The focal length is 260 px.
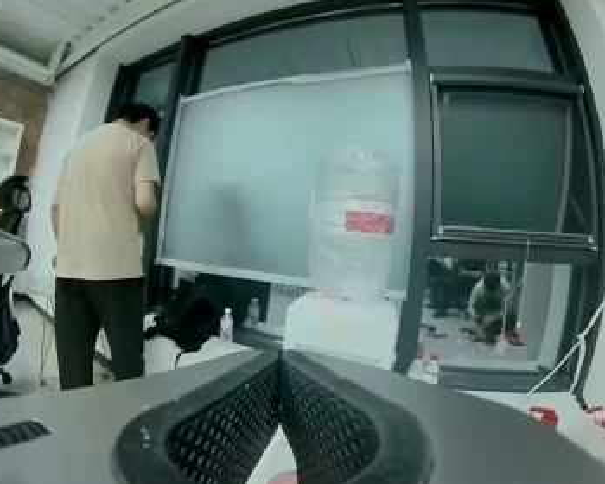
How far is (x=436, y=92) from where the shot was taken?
3.702 feet

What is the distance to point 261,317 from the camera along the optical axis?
1.64m

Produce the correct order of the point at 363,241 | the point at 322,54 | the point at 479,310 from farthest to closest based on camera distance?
the point at 322,54 > the point at 479,310 > the point at 363,241

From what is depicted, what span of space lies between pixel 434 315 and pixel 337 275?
2.580 feet

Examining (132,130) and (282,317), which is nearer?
(132,130)

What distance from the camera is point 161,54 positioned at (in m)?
1.88

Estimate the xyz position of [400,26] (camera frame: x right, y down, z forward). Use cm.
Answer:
(63.5, -131.9, 128.8)

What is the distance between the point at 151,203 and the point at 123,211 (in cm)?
11.8

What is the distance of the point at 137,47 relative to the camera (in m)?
1.77

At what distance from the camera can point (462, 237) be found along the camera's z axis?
1.11 meters

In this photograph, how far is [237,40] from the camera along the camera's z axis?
168.3cm

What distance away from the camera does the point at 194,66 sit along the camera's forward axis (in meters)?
1.80

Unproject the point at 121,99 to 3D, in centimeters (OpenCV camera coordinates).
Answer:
(-184.4, -145.5, 209.9)

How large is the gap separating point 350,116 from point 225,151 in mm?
821

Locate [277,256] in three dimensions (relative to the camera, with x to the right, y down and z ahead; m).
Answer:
(-0.142, 0.085, 1.490)

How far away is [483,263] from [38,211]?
3.75 m

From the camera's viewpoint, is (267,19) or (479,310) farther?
(267,19)

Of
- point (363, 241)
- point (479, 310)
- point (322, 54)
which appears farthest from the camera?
point (322, 54)

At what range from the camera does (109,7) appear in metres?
1.49

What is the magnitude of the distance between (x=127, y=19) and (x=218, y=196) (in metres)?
1.92

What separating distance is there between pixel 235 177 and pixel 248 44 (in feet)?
3.60

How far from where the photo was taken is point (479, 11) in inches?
43.53

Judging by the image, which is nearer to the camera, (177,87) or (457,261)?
(457,261)
